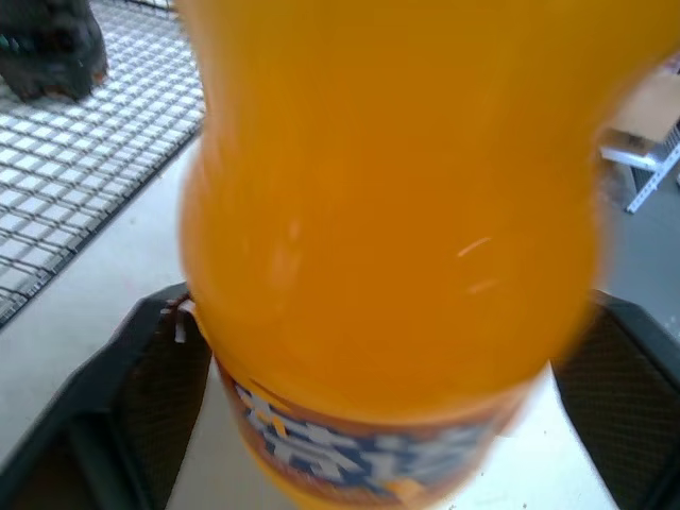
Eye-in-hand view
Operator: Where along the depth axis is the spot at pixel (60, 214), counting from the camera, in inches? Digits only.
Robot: 7.5
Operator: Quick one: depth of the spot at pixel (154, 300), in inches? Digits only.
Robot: 3.0
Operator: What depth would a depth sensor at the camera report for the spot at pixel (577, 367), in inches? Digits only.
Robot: 3.1
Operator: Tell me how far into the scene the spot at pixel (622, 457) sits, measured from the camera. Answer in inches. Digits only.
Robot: 2.6
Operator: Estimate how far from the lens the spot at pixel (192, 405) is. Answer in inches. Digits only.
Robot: 2.9
